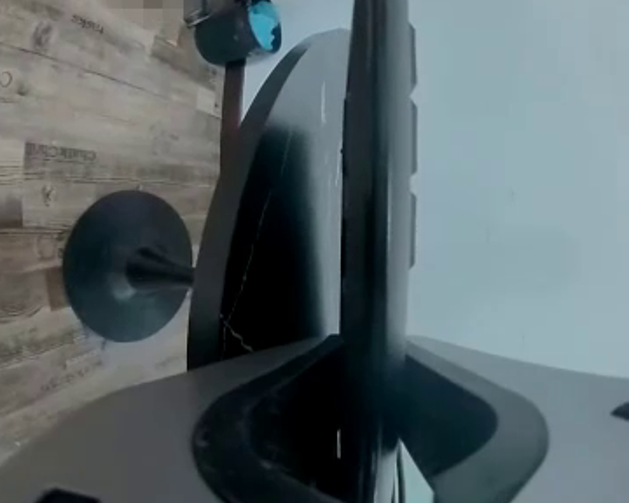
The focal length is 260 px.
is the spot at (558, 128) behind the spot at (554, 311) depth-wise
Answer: No
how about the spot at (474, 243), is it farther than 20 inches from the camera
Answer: Yes
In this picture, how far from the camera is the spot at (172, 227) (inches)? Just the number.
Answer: 33.0
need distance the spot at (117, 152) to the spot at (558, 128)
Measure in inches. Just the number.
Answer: 53.3
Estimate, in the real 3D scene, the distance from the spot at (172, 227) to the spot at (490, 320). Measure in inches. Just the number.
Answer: 42.8
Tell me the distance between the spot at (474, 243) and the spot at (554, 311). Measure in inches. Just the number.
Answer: 15.0
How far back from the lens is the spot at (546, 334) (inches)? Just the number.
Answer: 27.0
